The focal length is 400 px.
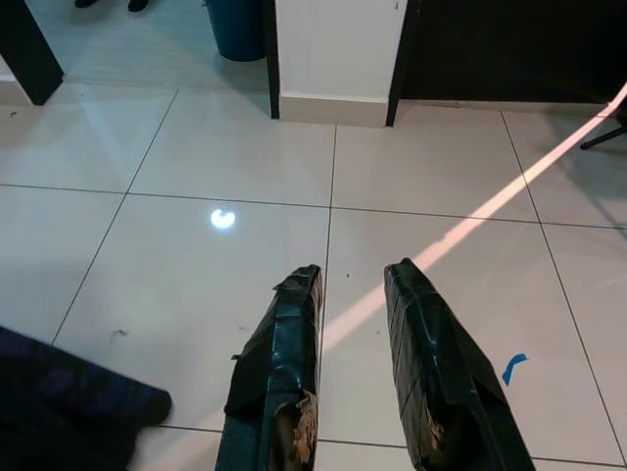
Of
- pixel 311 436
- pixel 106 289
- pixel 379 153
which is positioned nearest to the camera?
pixel 311 436

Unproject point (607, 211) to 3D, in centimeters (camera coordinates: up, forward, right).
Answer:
(4.9, 101.7, 75.8)

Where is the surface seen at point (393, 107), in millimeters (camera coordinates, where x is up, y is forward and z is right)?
(356, 1145, 228)

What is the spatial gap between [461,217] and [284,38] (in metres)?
0.642

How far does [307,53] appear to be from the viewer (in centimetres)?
103.7

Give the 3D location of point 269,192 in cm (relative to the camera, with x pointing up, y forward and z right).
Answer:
(9.7, 102.4, -11.6)

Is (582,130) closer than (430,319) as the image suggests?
No

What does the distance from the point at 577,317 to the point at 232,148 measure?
37.10 inches

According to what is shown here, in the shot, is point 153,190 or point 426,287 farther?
point 153,190

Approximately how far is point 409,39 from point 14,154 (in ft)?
3.628

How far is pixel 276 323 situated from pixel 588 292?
1.022m

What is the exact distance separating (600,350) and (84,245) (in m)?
1.145

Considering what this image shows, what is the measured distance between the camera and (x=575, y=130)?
121.2 cm

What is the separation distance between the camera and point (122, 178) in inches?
40.88

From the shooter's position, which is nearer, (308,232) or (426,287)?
(426,287)

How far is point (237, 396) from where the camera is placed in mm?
65

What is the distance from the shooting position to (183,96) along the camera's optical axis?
1255mm

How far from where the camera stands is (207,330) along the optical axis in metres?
0.811

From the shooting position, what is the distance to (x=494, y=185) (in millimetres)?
1062

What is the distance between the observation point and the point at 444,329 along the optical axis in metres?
0.073

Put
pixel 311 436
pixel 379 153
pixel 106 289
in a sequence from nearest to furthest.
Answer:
pixel 311 436 → pixel 106 289 → pixel 379 153

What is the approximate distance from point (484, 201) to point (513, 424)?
3.462 ft

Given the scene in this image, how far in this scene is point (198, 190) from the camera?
1.021 m
